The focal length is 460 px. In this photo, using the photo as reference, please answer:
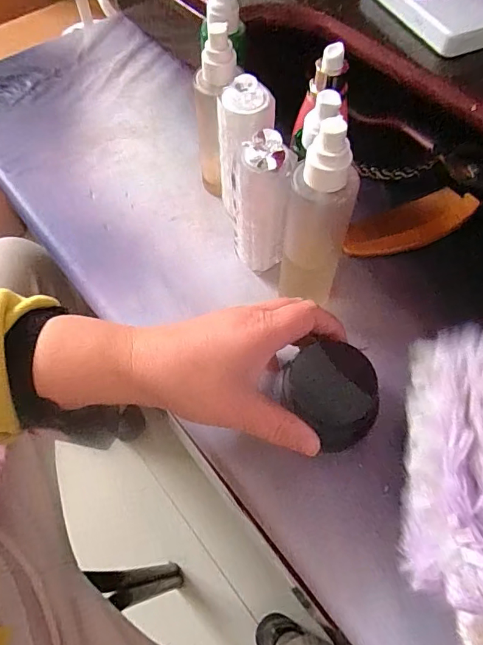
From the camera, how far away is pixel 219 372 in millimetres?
270

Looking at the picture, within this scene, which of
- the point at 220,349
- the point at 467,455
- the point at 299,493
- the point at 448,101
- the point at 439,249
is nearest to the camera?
the point at 467,455

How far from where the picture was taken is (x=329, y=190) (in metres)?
0.28

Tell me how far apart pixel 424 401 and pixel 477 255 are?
27.3cm

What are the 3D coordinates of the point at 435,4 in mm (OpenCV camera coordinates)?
(172, -281, 395)

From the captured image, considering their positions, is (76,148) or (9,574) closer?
(9,574)

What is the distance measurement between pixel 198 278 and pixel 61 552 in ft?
0.93

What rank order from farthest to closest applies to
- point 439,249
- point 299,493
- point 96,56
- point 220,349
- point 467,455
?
point 96,56 > point 439,249 > point 299,493 > point 220,349 > point 467,455

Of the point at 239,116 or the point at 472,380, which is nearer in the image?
the point at 472,380

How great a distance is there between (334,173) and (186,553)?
0.91 meters

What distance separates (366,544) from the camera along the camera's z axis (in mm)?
321

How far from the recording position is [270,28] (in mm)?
449

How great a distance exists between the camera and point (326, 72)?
34.3 centimetres

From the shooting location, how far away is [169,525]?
0.98 metres

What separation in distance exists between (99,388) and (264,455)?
0.14 m

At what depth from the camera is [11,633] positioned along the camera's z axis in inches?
11.78

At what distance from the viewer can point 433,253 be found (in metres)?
0.48

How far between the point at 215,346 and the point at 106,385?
0.217 feet

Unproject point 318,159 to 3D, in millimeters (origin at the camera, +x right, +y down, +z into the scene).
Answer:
(44, -94, 263)

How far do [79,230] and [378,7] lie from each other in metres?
0.36

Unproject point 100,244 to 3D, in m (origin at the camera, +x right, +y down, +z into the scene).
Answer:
(-0.133, -0.074, 0.434)

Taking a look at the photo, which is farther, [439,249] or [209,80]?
[439,249]

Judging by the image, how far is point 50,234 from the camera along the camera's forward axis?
44.1 centimetres
